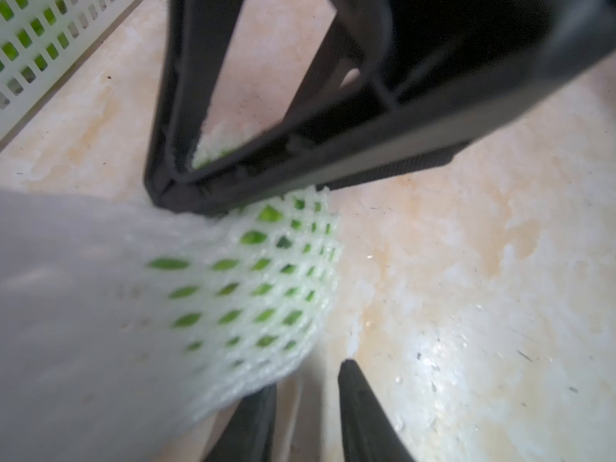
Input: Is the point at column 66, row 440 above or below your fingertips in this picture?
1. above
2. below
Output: 2
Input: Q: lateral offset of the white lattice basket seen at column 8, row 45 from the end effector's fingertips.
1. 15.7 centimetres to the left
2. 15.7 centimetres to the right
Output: 1
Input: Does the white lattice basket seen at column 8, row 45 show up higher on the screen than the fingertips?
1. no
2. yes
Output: 2
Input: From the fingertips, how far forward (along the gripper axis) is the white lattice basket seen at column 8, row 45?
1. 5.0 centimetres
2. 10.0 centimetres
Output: 2
